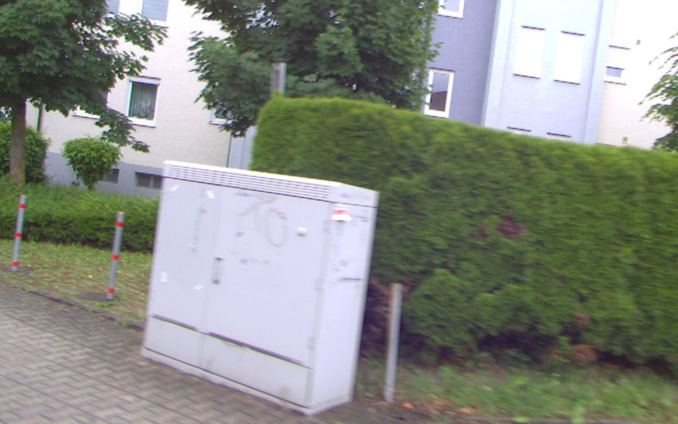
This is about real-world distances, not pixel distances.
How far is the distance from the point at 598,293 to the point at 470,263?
1.06m

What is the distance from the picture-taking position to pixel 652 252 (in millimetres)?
4777

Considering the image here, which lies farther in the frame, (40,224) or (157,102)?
(157,102)

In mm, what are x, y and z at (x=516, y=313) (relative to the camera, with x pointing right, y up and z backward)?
(1385, -756, -4760)

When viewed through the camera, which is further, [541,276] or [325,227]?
[541,276]

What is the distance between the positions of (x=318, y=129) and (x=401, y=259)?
1153 mm

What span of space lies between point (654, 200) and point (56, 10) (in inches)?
387

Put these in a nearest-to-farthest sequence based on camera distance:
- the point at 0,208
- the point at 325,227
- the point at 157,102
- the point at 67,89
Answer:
the point at 325,227, the point at 0,208, the point at 67,89, the point at 157,102

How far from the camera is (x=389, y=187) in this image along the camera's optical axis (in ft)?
15.5

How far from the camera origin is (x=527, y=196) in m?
4.70

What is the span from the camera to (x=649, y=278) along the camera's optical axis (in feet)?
15.7

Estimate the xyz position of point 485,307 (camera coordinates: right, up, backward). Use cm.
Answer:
(112, -70, -469)

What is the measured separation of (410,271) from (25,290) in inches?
183

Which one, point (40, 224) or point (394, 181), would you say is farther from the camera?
point (40, 224)

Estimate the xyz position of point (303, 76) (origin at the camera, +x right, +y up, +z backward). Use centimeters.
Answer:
(-58, 222, -1085)

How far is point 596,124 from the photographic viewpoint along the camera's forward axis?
1695cm

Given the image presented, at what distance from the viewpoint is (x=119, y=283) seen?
7.92m

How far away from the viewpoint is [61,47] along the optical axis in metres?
11.1

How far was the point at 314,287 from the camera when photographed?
4.16 meters

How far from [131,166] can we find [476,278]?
51.0 feet

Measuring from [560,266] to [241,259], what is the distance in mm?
2401

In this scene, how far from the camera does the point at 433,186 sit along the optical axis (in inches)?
184

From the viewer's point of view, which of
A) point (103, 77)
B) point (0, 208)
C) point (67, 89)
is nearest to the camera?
point (0, 208)
